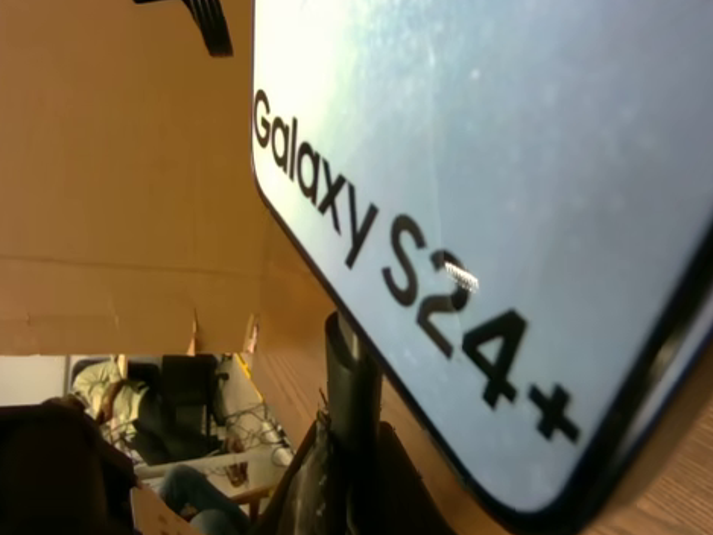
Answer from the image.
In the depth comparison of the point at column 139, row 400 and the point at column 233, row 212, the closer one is the point at column 233, row 212.
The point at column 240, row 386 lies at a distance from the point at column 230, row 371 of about 0.26 meters.
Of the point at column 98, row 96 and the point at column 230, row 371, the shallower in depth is the point at column 98, row 96.
